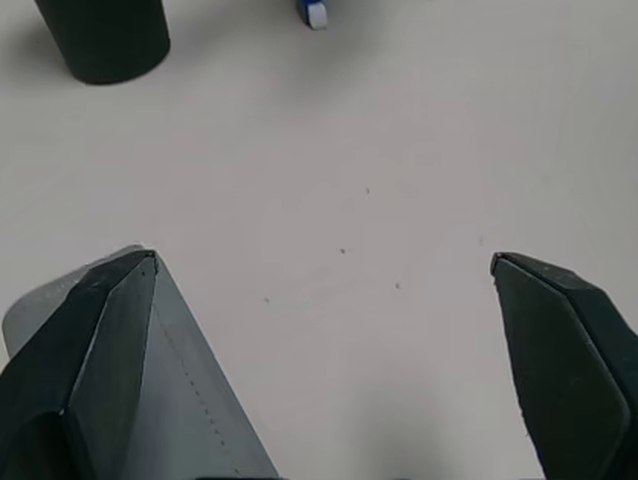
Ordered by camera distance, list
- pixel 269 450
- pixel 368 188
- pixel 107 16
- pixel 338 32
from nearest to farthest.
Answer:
pixel 269 450 → pixel 368 188 → pixel 107 16 → pixel 338 32

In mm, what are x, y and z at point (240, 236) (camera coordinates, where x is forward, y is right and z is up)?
(239, -32, 2)

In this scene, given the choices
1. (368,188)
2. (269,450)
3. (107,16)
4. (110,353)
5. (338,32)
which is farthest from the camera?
(338,32)

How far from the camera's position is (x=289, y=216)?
0.802ft

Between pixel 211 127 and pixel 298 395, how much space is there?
0.483 feet

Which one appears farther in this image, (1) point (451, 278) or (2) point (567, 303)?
(1) point (451, 278)

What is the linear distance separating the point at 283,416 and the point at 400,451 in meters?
0.037

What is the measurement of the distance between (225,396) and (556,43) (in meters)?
0.245

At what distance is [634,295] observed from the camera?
207 millimetres

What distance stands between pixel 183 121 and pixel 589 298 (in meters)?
0.232

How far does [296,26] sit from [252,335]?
0.205 m

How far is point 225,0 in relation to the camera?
1.215ft

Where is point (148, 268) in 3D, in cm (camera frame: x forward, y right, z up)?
(11.7, -3.3, -0.6)

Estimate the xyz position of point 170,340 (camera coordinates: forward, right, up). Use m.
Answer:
(0.181, -0.045, -0.030)

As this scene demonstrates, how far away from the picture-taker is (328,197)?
9.81 inches

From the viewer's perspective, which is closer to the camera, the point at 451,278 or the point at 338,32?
the point at 451,278

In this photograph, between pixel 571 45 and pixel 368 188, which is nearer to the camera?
pixel 368 188

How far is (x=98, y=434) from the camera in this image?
85 millimetres

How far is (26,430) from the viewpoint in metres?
0.073

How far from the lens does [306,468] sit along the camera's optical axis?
176 millimetres

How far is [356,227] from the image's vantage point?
9.36 inches

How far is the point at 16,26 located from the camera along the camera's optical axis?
0.374 metres

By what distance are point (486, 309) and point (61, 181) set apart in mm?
193
